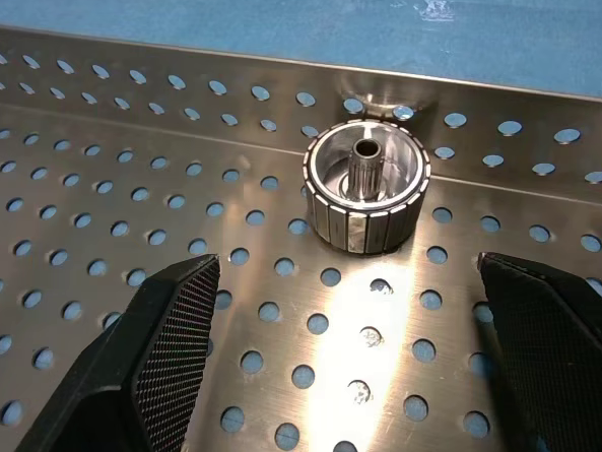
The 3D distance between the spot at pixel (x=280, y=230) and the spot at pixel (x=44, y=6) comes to 0.197 m.
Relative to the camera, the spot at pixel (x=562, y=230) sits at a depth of 0.121 m.
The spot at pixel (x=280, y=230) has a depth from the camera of 0.130 m.
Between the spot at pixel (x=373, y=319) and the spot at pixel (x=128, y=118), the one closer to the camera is the spot at pixel (x=373, y=319).
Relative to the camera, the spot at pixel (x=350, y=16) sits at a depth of 0.182 m.
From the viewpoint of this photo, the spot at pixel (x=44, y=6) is 0.212 m away.
